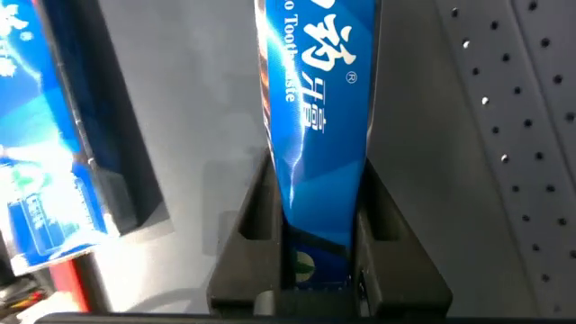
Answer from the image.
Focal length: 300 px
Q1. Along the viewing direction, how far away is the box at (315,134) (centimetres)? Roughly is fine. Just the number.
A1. 8

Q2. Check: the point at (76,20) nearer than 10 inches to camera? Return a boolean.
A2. true

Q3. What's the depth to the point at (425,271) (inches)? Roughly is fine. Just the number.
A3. 3

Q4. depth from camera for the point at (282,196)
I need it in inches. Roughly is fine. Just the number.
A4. 3

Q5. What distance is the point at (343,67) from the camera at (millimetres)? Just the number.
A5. 76

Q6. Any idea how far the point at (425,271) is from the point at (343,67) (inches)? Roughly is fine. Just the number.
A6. 2

